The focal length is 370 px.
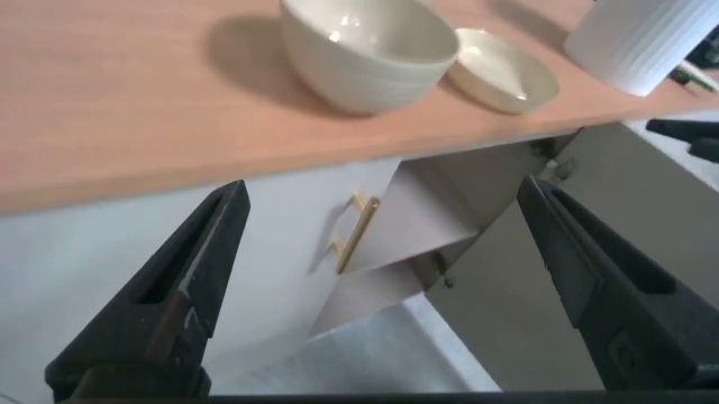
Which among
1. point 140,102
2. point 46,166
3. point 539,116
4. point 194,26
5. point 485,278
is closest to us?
point 46,166

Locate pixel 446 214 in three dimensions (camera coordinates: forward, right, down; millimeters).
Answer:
(810, 194, 22)

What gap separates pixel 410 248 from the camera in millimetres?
724

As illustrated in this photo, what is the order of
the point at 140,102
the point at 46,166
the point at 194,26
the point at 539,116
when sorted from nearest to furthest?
the point at 46,166, the point at 140,102, the point at 194,26, the point at 539,116

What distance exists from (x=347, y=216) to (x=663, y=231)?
0.481 metres

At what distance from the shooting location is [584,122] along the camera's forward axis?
0.466 m

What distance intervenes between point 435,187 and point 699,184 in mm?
461

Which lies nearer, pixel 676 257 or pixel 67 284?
pixel 67 284

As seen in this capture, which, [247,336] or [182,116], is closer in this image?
[182,116]

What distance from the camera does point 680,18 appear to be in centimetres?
48.9

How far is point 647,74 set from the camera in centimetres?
54.4

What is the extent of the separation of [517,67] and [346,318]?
0.656m

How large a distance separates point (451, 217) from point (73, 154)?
714mm

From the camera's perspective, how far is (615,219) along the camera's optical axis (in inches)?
22.87

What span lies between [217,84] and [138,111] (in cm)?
6.3

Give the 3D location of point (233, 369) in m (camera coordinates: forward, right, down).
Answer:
(0.706, -0.244, 0.321)

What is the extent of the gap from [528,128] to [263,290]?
36.2 centimetres

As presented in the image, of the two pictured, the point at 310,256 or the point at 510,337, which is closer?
the point at 310,256

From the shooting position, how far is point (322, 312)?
0.867 metres

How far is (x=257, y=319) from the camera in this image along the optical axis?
53.2 centimetres

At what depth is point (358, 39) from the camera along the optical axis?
0.349 m

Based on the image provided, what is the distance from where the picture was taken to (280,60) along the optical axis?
327 mm

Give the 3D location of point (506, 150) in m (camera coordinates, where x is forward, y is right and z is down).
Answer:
(0.712, 0.287, -0.105)
